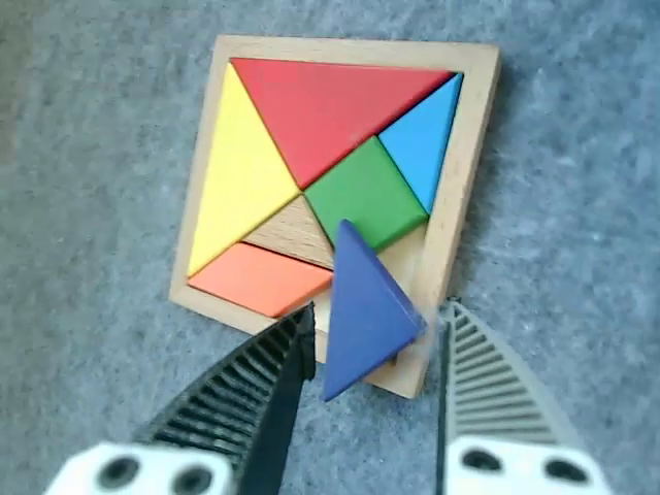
The distance from the camera to the dk-blue triangle at x=356, y=284 is 6 inches.
The distance from the camera to the wooden tray at x=469, y=155 is 6 inches.
The distance from the camera to the green square at x=366, y=197 is 7 inches.
The distance from the camera to the surface at x=437, y=385 is 6 inches.
The distance from the camera to the surface at x=443, y=96 is 6 inches.
